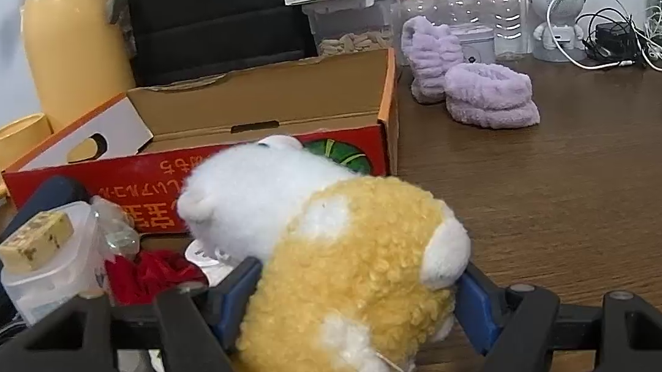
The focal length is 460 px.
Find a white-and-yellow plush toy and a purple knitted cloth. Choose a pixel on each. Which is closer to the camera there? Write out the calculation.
White-and-yellow plush toy: at (364, 259), depth ≈ 11.7 cm
Purple knitted cloth: at (487, 96), depth ≈ 39.0 cm
Depths: 11.7 < 39.0
Closer: white-and-yellow plush toy
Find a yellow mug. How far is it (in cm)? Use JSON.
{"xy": [14, 140], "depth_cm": 42.8}
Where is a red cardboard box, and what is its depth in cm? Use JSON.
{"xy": [215, 110], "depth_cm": 50.5}
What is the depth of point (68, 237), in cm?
16.1
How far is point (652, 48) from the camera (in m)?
0.545
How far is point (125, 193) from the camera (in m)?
0.293
